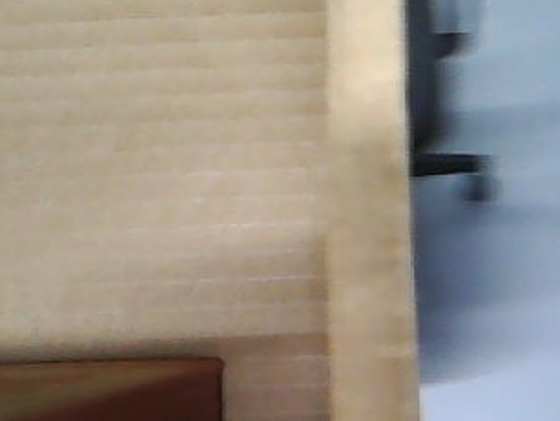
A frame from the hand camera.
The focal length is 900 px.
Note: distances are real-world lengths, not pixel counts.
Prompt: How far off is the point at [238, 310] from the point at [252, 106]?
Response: 6.1 cm.

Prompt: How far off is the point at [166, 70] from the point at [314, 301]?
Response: 8.1 cm.

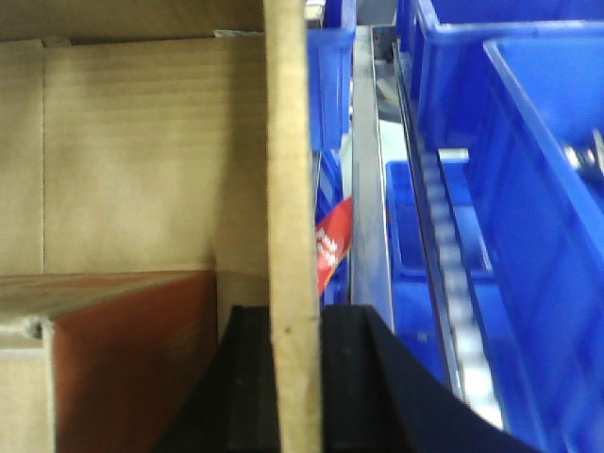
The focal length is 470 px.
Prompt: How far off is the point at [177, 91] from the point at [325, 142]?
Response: 43.6 cm.

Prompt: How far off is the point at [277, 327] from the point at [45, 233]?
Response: 23.7 cm.

